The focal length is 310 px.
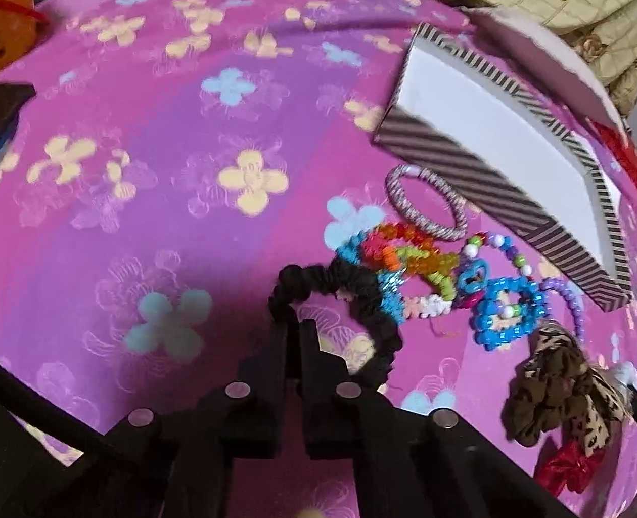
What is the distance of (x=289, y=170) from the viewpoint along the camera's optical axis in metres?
0.178

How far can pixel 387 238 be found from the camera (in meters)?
0.174

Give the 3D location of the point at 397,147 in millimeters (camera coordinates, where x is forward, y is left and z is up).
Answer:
(197, -54, 75)

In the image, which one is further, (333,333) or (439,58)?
(439,58)

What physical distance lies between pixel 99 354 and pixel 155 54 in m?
0.222

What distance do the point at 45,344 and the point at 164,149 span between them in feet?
0.420

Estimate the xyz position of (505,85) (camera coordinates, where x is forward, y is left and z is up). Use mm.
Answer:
(296, -243, 214)

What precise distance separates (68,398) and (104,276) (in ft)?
0.207

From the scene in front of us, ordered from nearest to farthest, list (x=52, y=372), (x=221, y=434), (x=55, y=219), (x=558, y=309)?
(x=221, y=434) → (x=52, y=372) → (x=55, y=219) → (x=558, y=309)

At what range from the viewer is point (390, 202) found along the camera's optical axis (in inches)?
7.47

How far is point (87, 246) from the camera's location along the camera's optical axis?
0.413 ft

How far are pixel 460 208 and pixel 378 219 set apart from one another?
67 millimetres

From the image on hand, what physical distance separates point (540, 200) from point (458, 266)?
175 millimetres

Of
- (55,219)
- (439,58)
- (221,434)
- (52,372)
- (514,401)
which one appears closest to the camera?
(221,434)

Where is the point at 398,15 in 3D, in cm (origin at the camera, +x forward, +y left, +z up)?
(31.1, -11.4, 32.0)

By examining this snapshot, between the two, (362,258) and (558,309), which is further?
(558,309)

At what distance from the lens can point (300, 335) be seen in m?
0.110

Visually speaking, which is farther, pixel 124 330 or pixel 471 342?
pixel 471 342

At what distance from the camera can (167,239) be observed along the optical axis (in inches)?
5.55

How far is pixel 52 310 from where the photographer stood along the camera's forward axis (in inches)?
4.26

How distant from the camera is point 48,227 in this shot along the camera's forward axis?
12.1cm

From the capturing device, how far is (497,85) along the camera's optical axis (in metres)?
0.302

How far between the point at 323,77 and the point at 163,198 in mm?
167
